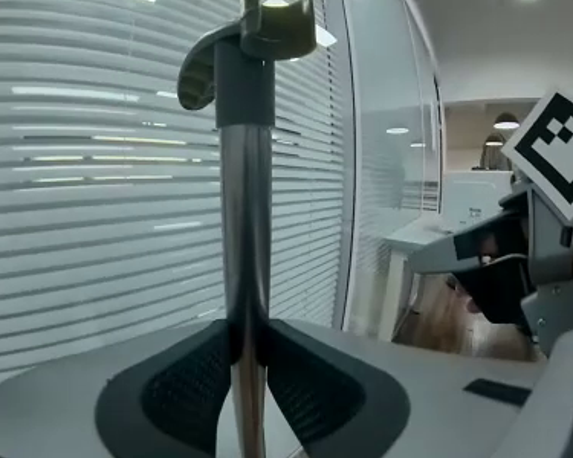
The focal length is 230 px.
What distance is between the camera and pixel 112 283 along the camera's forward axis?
22.2 cm

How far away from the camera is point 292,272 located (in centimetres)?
47.2

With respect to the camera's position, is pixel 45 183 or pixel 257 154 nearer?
pixel 257 154

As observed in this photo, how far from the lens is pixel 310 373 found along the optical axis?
77mm

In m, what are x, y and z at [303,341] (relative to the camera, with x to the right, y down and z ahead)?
(0.007, 0.043, 0.085)

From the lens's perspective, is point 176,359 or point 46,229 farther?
point 46,229

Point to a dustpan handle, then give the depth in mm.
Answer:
(248, 183), 80 mm

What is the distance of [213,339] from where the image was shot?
0.087 metres

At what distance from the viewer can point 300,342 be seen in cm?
8.4

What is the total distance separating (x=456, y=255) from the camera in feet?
0.586

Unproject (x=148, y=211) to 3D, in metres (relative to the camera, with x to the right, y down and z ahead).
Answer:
(-0.161, -0.019, 0.240)

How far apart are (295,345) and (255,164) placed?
0.070 metres

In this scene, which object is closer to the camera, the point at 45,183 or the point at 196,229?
the point at 45,183

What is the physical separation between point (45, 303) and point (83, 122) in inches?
7.93

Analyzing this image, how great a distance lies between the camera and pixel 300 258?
48.2 centimetres

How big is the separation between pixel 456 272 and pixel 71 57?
0.423 metres

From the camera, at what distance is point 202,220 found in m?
0.292

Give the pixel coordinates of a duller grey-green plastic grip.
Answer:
[255,60]

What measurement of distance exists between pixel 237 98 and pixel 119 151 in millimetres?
213
